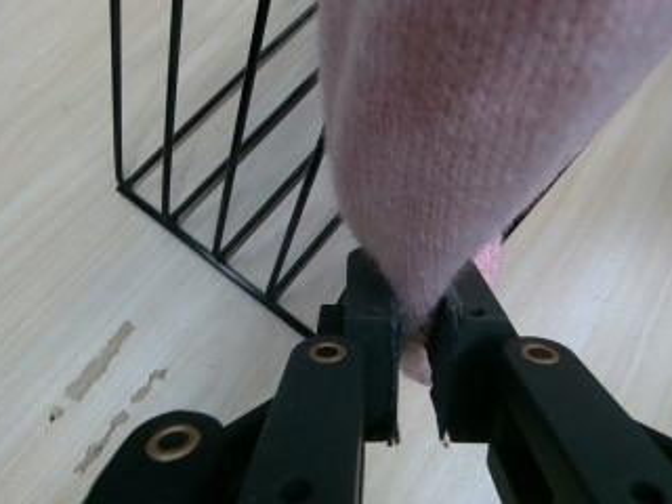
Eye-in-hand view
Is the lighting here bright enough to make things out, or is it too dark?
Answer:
Bright enough
Is pixel (22, 286) further back in the scene than the pink knit at (446, 135)?
Answer:
yes
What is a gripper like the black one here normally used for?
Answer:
Grasping and holding objects
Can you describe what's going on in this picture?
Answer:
A black gripper is pinching a piece of soft pink knitted fabric between its jaws. Behind it, a black wire rack or basket rests on a pale wood-grain surface. The surface has a few worn, brownish patches on the left.
I need the actual distance from pixel (439, 326) to the pink knit at (446, 135), not the on-screen one. Tell me briefly.
Answer:
Close to 1.5 inches.
Quick one: pixel (435, 313) nearer the lens than pixel (135, 32)?
Answer:
yes
